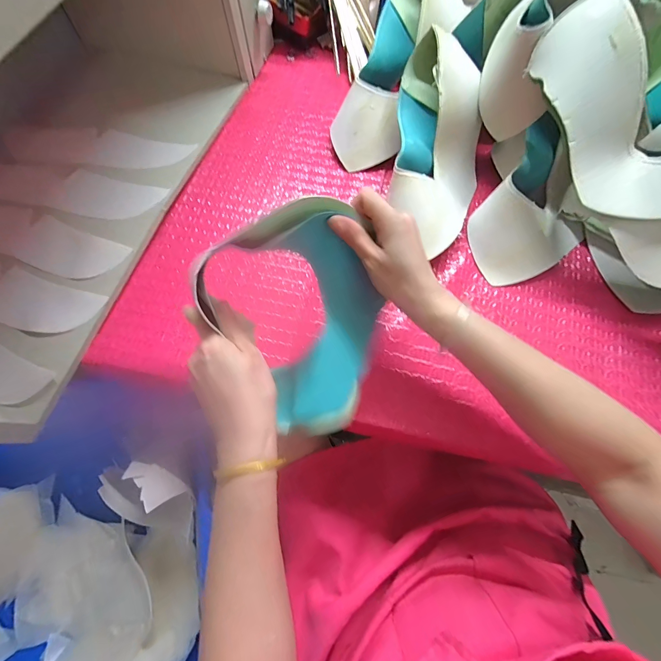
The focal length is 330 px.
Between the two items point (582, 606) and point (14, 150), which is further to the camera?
point (14, 150)

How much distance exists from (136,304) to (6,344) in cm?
14.2

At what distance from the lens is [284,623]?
0.235 m

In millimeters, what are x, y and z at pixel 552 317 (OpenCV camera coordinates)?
(260, -16, 387)

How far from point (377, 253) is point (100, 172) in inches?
16.60

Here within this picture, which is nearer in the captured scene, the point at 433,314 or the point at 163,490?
the point at 433,314

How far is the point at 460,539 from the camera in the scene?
1.310 feet

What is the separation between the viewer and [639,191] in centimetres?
33.3

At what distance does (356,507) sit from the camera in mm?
447

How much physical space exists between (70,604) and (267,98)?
2.943 feet

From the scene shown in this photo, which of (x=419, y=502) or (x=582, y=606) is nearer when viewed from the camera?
(x=582, y=606)

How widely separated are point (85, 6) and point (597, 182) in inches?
30.66

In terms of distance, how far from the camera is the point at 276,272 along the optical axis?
0.415m

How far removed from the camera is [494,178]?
1.470 ft

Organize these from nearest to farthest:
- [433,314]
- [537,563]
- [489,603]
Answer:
[433,314]
[489,603]
[537,563]

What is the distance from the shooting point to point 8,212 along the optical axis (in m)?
0.429

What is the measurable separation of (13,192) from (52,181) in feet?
0.171

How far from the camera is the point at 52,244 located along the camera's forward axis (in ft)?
1.351

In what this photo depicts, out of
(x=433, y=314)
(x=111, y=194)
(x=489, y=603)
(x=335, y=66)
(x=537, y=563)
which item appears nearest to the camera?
(x=433, y=314)

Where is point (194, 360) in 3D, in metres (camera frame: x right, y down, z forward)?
(-0.106, 0.023, 0.258)

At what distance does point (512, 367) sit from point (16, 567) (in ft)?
2.761

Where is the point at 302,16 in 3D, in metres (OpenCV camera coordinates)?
(-0.043, -0.493, 0.517)

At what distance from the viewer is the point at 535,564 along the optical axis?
0.388 metres
